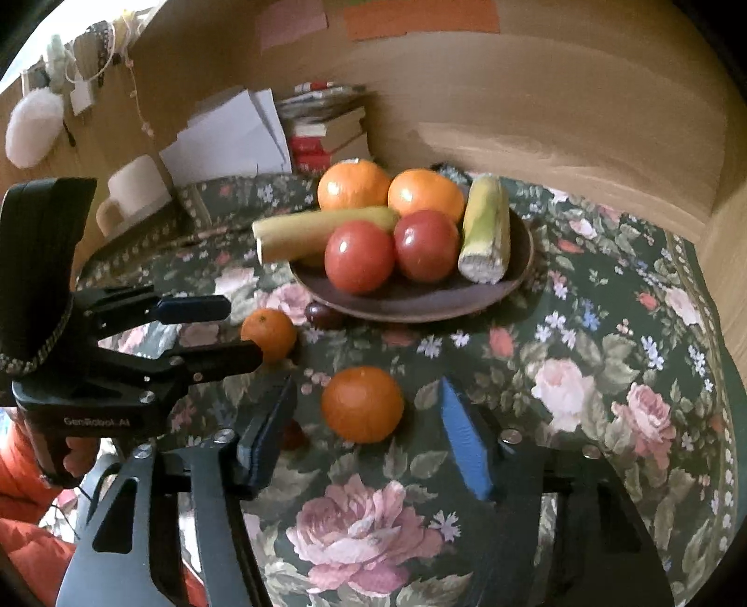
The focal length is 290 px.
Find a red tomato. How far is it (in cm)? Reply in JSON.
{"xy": [359, 253], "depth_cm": 16.8}
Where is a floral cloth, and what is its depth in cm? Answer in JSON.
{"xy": [608, 350], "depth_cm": 13.7}
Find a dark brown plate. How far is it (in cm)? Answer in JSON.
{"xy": [403, 300], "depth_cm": 18.4}
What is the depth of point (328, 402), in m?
0.118
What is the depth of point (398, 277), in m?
0.200
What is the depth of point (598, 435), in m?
0.102
